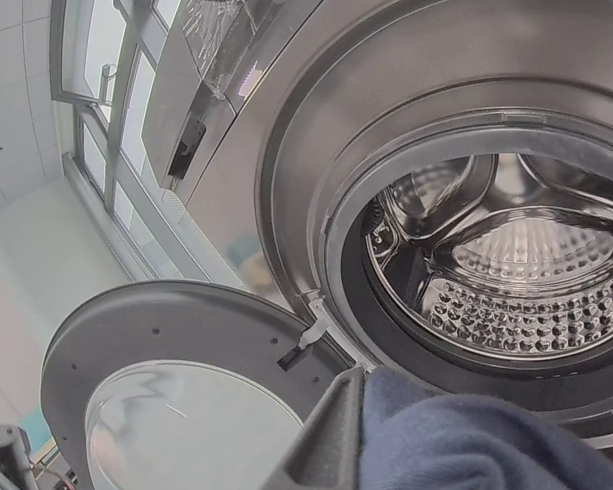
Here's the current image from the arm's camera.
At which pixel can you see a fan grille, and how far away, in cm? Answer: Not in this picture.
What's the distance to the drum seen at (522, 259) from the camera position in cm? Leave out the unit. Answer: 42.5
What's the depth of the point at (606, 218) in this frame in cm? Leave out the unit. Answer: 30.4
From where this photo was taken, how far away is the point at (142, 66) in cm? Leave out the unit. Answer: 159.4
